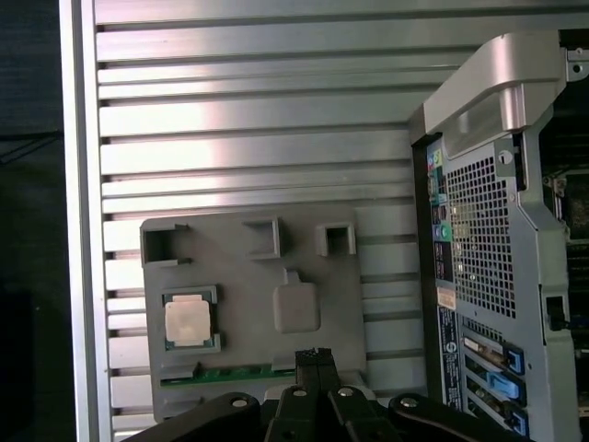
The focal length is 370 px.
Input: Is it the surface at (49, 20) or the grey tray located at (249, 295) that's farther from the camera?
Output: The surface at (49, 20) is more distant.
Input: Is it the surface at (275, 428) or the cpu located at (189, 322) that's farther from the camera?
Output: The cpu located at (189, 322) is more distant.
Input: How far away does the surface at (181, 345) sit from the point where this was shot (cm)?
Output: About 35.5 cm.
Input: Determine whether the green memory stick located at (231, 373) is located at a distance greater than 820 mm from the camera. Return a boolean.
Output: False
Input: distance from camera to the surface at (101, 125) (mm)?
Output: Its depth is about 378 mm.
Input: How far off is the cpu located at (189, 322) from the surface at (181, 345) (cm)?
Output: Roughly 2.5 cm.
